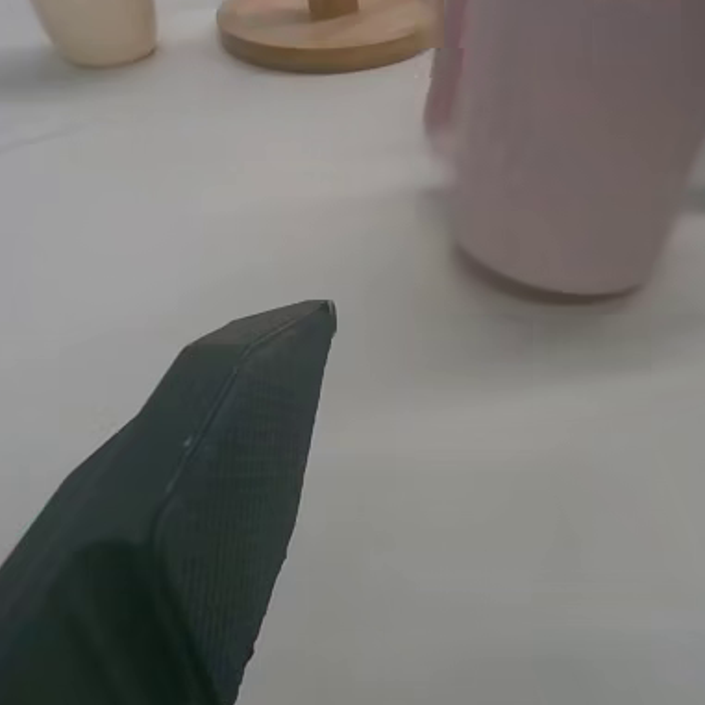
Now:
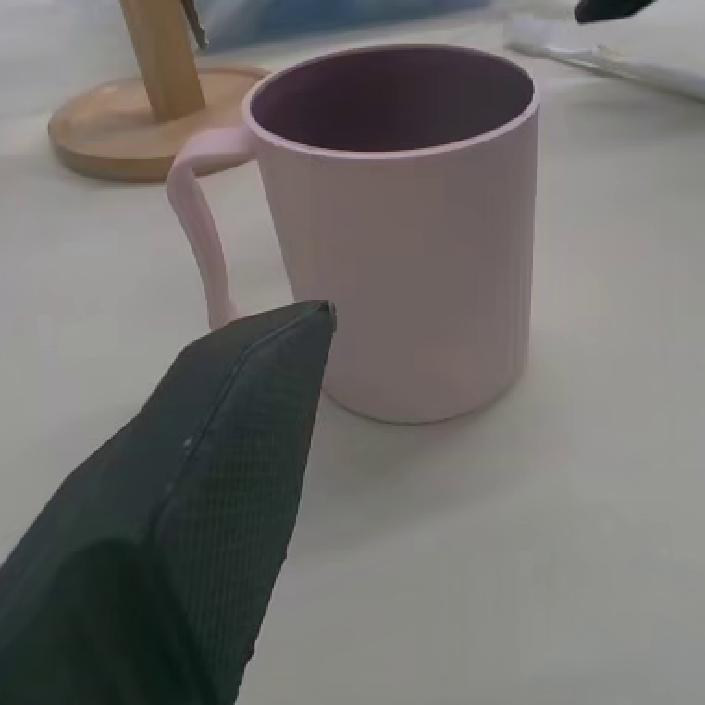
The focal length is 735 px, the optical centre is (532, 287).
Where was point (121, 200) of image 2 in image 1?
[277, 87]
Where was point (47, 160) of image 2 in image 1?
[213, 45]
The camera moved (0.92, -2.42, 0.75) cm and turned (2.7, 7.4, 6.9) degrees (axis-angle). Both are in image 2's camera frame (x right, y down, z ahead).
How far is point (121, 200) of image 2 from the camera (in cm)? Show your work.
Same point in image 1: (277, 87)
Lens distortion: small
With the camera's turn undone = (277, 87) rotated by (-2.7, -7.4, -6.9) degrees = (147, 153)
Parallax in y = 153 - 200 = -47 px
Pixels from centre = 153 - 287 = -134 px
Depth = (focal length · move down - pixels from centre · move ahead) / parallax = (735 · (-2.42) - (-134) · 0.75) / (-47) = (-1778.7 - (-100.5)) / (-47) = -1678.2 / (-47) = 35.7 cm
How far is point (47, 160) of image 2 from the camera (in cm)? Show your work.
Same point in image 1: (213, 45)
Lens distortion: too large to triangulate
Depth ≈ 38.0 cm
